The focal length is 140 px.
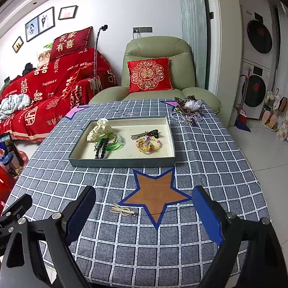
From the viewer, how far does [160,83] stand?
3.755 ft

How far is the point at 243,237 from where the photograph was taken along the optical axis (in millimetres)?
52

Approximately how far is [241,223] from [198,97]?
1.003 meters

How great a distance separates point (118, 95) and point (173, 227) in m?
1.048

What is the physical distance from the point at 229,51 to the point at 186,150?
1239 millimetres

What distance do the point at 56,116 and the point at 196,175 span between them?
138.6 centimetres

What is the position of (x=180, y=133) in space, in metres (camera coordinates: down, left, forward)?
(-0.036, -0.123, 0.453)

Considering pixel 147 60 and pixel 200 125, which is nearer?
pixel 200 125

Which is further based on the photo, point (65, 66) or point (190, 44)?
point (65, 66)

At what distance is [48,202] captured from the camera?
0.867 feet

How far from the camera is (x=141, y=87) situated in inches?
45.99

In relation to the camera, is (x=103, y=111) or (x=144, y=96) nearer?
(x=103, y=111)

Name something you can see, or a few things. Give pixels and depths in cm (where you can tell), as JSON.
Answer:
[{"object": "cream scrunchie", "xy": [100, 128], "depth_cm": 41.6}, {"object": "shallow grey tray", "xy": [122, 163], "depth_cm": 33.7}, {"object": "beige hair clip", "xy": [123, 209], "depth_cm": 25.6}, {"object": "black clip", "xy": [101, 150], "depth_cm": 38.0}, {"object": "green bangle", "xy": [114, 144]}, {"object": "dark clip", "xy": [145, 134], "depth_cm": 44.6}]

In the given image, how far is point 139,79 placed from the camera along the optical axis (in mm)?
1164

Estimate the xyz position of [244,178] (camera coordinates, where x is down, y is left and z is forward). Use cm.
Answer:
(8.9, -27.2, 28.6)

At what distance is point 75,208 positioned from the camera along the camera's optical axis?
77 mm

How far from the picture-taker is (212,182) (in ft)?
0.958

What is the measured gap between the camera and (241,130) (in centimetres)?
143.0
